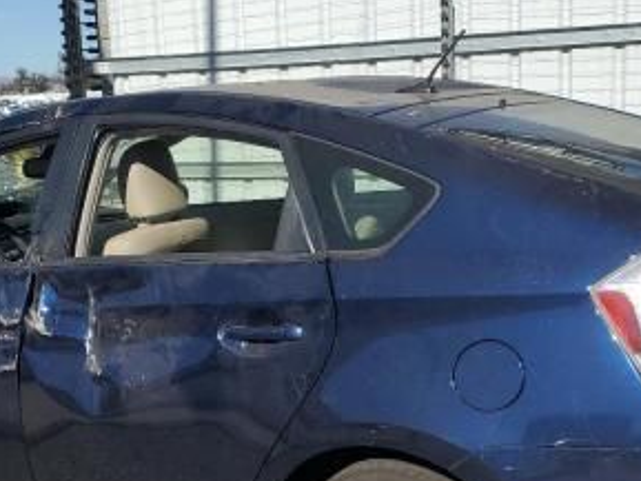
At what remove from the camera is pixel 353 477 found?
2.78 m

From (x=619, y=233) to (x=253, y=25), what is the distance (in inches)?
255

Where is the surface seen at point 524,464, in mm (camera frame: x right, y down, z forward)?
(447, 491, 2505)

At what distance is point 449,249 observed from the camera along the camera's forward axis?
8.92 ft

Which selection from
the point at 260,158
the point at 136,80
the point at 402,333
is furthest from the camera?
the point at 136,80

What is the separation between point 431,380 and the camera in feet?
8.63

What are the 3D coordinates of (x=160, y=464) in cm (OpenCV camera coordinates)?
(-43, 61, 308)

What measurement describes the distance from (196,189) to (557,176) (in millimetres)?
1277

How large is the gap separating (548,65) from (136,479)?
219 inches

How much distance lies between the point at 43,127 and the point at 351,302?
127cm

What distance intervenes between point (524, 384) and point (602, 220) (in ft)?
1.33

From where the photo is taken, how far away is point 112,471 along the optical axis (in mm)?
3171

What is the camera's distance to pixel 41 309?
3.30 meters

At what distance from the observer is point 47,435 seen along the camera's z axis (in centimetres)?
327

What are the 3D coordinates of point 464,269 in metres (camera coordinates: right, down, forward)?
(0.33, 0.07, 2.68)

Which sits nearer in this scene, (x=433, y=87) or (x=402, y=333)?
(x=402, y=333)

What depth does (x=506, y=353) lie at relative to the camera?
256cm

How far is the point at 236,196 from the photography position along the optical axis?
3889mm

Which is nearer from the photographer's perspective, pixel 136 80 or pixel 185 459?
pixel 185 459

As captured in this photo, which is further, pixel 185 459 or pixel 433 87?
pixel 433 87

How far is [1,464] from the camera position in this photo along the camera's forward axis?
3.41m

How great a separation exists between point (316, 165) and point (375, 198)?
0.67ft

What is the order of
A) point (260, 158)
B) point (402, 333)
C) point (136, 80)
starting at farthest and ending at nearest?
point (136, 80), point (260, 158), point (402, 333)
